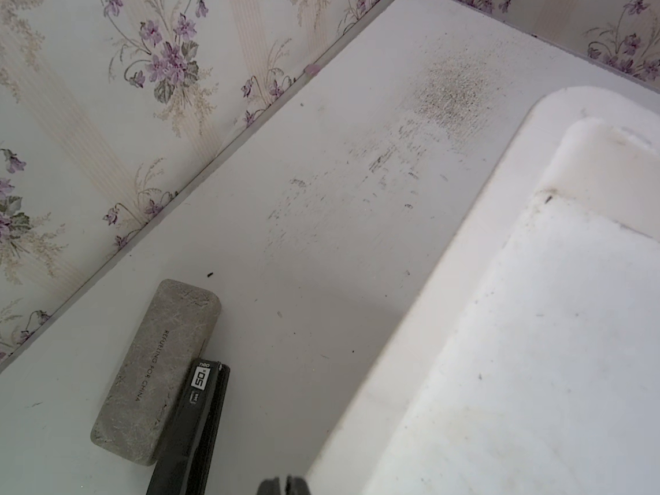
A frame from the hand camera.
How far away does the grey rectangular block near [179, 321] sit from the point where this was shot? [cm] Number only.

38.8

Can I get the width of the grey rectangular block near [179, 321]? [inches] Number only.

2.5

